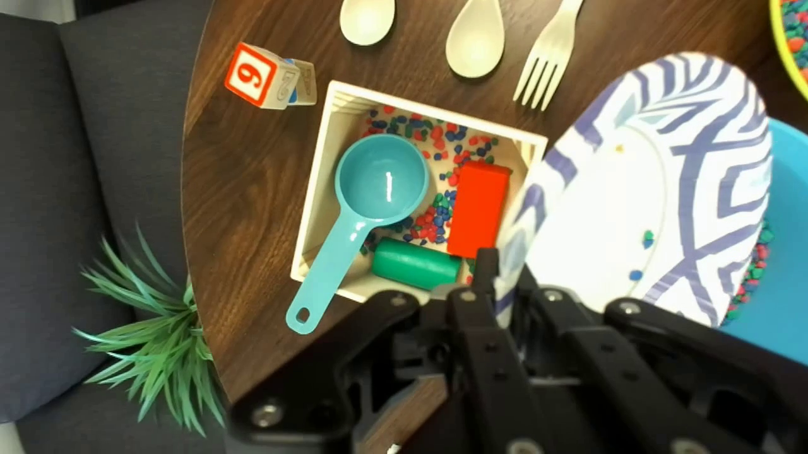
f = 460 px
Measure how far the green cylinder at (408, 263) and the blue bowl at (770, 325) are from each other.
22.0 centimeters.

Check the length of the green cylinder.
6.1 centimeters.

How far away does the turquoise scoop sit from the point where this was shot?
31.8 centimeters.

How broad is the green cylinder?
2.8 centimeters.

